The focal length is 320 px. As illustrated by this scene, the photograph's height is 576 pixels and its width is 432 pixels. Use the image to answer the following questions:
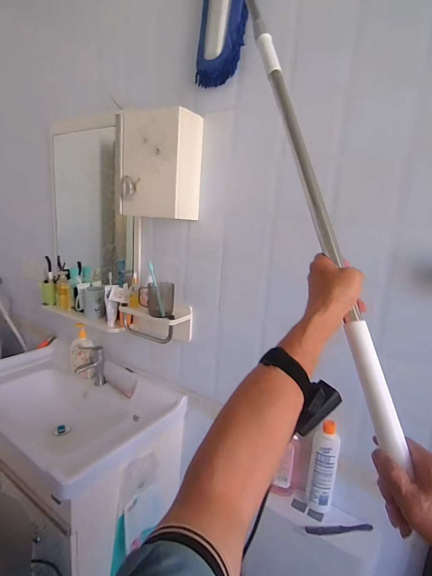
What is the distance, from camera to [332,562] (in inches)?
31.70

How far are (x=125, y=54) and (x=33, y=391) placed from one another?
4.099ft

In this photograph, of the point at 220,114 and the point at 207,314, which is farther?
the point at 207,314

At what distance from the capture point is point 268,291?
90.0 centimetres

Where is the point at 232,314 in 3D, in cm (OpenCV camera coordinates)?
(5.1, 8.3, 97.8)

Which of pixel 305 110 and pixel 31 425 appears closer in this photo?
pixel 305 110

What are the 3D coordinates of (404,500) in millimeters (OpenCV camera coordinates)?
(194, 218, 323)

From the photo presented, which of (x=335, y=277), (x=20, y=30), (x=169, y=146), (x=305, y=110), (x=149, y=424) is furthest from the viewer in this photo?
(x=20, y=30)

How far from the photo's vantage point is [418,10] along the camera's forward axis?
2.106 feet

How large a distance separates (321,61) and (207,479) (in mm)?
887

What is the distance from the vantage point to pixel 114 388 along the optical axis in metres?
1.219

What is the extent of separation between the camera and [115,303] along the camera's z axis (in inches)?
44.70

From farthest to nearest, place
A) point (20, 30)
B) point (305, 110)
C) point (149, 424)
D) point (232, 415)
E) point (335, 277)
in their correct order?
point (20, 30), point (149, 424), point (305, 110), point (335, 277), point (232, 415)

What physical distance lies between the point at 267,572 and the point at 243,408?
0.882m

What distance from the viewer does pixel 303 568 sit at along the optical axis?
850 millimetres

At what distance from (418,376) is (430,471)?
0.459 metres

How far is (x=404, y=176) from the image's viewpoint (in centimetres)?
70.5

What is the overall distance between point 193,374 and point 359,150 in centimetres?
81.4

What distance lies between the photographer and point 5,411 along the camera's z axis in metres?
1.092

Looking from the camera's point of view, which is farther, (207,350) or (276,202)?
(207,350)

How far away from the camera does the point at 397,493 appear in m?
0.331

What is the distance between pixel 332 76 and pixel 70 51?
1056 mm

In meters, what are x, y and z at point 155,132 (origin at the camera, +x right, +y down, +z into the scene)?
(-0.168, -0.432, 0.879)
